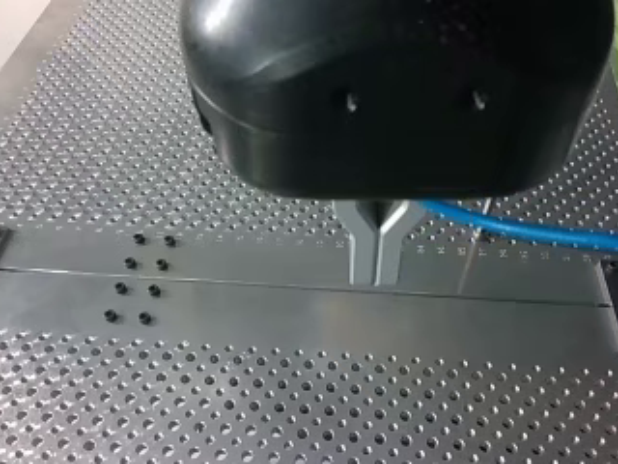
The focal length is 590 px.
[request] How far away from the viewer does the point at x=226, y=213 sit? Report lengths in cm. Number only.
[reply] 60.7
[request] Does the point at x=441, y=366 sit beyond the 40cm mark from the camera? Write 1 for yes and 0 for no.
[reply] 1
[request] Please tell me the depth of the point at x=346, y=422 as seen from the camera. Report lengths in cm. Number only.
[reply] 45.6
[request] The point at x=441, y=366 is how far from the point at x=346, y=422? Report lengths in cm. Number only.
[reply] 9.5
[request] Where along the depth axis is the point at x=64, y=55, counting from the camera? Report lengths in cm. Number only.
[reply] 80.1
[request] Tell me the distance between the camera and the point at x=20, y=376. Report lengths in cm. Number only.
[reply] 48.8
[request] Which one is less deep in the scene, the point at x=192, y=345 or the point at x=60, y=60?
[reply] point at x=192, y=345
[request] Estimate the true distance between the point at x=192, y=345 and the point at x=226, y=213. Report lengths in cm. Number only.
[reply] 15.5
